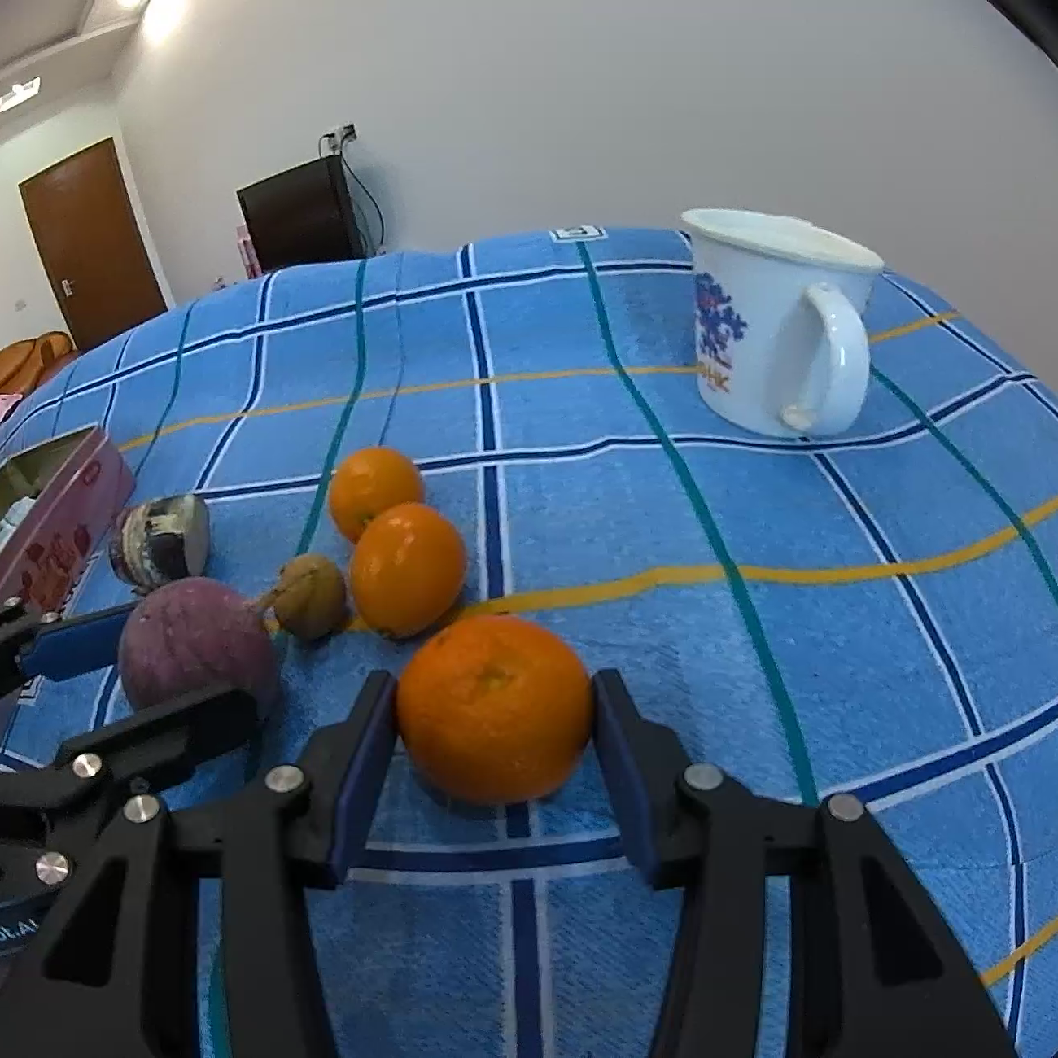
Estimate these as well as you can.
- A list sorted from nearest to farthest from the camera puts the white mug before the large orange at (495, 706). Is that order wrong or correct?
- wrong
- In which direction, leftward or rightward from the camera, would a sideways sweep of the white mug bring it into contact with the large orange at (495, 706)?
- leftward
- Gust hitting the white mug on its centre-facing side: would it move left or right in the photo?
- right
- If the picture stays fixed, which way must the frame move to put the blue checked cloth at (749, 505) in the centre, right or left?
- right
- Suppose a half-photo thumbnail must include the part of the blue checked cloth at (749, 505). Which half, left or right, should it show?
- right
